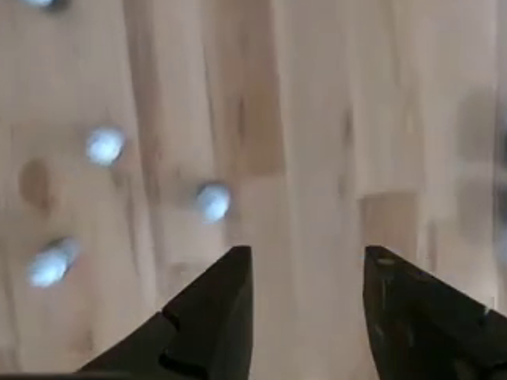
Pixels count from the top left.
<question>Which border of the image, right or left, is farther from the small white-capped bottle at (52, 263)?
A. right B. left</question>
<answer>A</answer>
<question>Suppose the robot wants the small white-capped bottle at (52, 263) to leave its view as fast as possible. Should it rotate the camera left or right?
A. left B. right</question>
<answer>B</answer>
